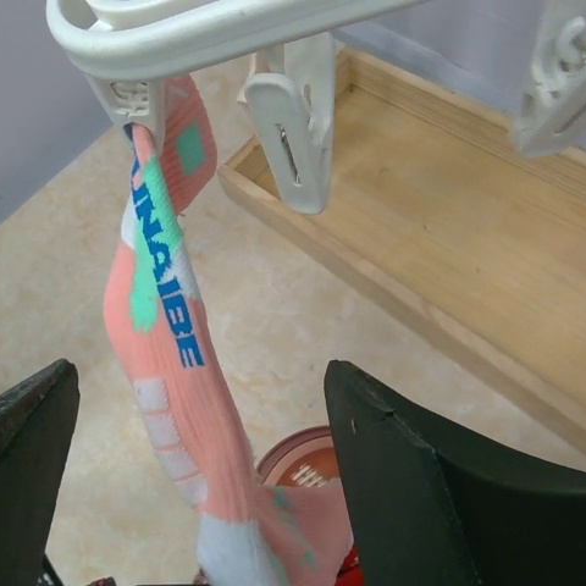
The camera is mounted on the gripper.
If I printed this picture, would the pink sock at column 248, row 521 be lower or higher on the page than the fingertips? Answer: In the picture, the pink sock at column 248, row 521 appears lower than the fingertips.
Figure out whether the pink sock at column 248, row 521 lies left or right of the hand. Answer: It's right for the pink sock at column 248, row 521.
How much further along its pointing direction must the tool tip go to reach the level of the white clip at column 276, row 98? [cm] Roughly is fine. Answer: 5 centimetres along the approach axis.
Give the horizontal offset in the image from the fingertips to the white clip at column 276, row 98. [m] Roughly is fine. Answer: Maybe 0.02 metres to the right.
